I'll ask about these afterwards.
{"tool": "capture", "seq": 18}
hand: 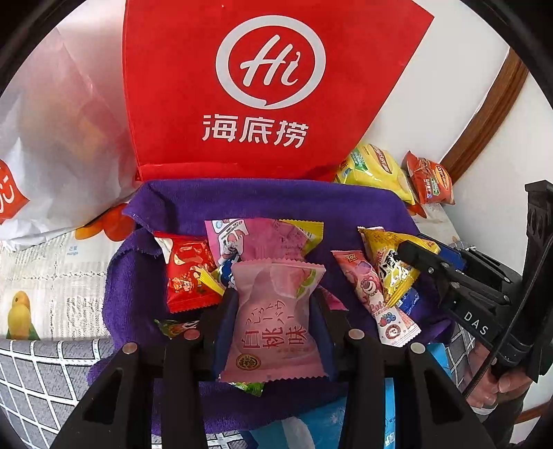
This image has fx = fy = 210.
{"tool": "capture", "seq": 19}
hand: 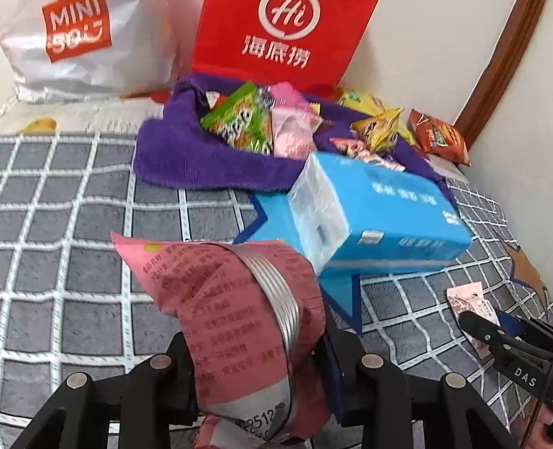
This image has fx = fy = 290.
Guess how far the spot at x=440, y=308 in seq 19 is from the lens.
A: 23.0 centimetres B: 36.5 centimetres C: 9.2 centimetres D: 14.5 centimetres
A

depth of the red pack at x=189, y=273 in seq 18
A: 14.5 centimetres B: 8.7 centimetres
A

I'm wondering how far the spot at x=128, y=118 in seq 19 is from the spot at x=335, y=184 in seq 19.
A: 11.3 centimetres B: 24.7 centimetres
B

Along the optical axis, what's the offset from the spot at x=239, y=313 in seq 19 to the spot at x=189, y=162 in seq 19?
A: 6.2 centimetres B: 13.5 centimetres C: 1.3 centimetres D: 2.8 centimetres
B

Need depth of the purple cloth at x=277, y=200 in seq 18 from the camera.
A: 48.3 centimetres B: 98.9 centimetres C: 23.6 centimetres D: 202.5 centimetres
C

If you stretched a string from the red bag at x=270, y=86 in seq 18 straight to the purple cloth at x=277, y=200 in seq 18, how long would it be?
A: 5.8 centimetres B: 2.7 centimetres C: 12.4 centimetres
C

